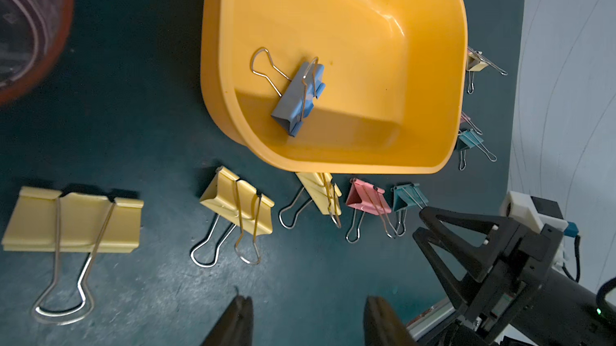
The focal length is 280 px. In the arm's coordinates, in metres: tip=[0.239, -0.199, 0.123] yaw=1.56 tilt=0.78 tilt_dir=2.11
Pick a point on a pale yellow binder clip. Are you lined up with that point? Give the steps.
Pale yellow binder clip: pixel (230, 196)
Where the gripper would land, going straight down: (197, 225)
Gap right in the picture ≈ 0.016 m
Gap up in the picture ≈ 0.019 m
Picture right, in the arm's axes = (cos(yaw), sin(yaw)) = (cos(1.56), sin(1.56)) = (0.011, 1.000)
Picture up, in the arm's axes = (-sin(yaw), cos(yaw)) = (-1.000, 0.011)
Move = gap right × picture right + gap up × picture up = 0.016 × (0.011, 1.000) + 0.019 × (-1.000, 0.011) = (-0.019, 0.016) m
New position = tip + move = (0.239, -0.199) + (-0.019, 0.016) = (0.220, -0.183) m
Distance to move = √((-0.019)² + 0.016²) = 0.025 m
Lined up (within 0.02 m)? 0.025 ≥ 0.02, so no
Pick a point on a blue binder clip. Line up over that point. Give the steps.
Blue binder clip: pixel (296, 104)
Where the gripper would land, going straight down: (197, 225)
Gap right in the picture ≈ 0.067 m
Gap up in the picture ≈ 0.077 m
Picture right, in the arm's axes = (cos(yaw), sin(yaw)) = (cos(1.56), sin(1.56)) = (0.011, 1.000)
Picture up, in the arm's axes = (-sin(yaw), cos(yaw)) = (-1.000, 0.011)
Move = gap right × picture right + gap up × picture up = 0.067 × (0.011, 1.000) + 0.077 × (-1.000, 0.011) = (-0.076, 0.068) m
New position = tip + move = (0.239, -0.199) + (-0.076, 0.068) = (0.163, -0.131) m
Distance to move = √((-0.076)² + 0.068²) = 0.102 m
Lined up to begin with (within 0.02 m)? 0.102 ≥ 0.02, so no
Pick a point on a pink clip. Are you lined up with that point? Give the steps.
Pink clip: pixel (364, 198)
Where the gripper would land, going straight down: (197, 225)
Gap right in the picture ≈ 0.154 m
Gap up in the picture ≈ -0.004 m
Picture right, in the arm's axes = (cos(yaw), sin(yaw)) = (cos(1.56), sin(1.56)) = (0.011, 1.000)
Picture up, in the arm's axes = (-sin(yaw), cos(yaw)) = (-1.000, 0.011)
Move = gap right × picture right + gap up × picture up = 0.154 × (0.011, 1.000) + (-0.004) × (-1.000, 0.011) = (0.006, 0.154) m
New position = tip + move = (0.239, -0.199) + (0.006, 0.154) = (0.245, -0.045) m
Distance to move = √(0.006² + 0.154²) = 0.154 m
Lined up (within 0.02 m)? 0.154 ≥ 0.02, so no
